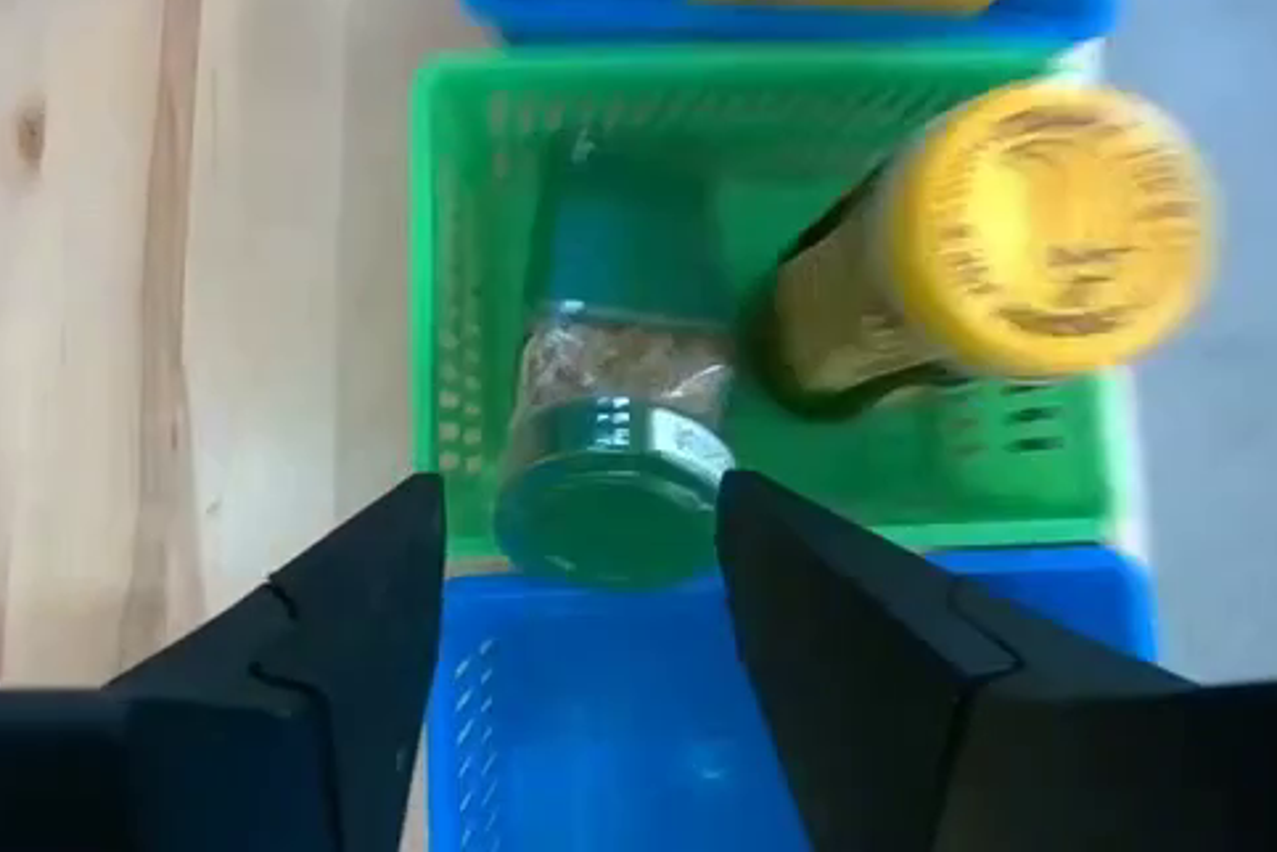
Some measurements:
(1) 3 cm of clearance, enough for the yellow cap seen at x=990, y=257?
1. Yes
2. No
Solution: 2.
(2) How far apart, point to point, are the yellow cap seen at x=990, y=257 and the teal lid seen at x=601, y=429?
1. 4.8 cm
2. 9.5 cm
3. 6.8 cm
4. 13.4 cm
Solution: 3.
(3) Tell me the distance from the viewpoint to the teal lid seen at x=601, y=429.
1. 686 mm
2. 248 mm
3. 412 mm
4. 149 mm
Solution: 4.
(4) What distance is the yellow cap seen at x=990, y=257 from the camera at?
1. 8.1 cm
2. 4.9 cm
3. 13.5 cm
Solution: 3.
